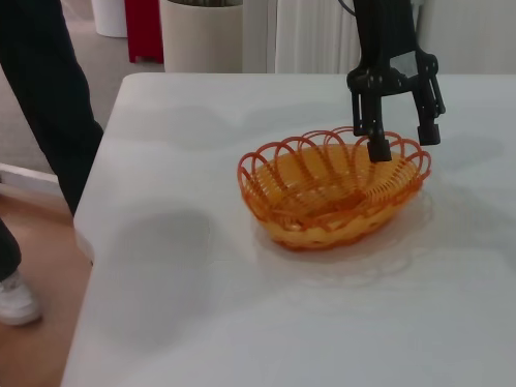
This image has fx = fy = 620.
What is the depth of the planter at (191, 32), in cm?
236.4
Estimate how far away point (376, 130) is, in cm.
48.7
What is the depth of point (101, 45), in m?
3.351
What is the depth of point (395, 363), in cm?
36.9
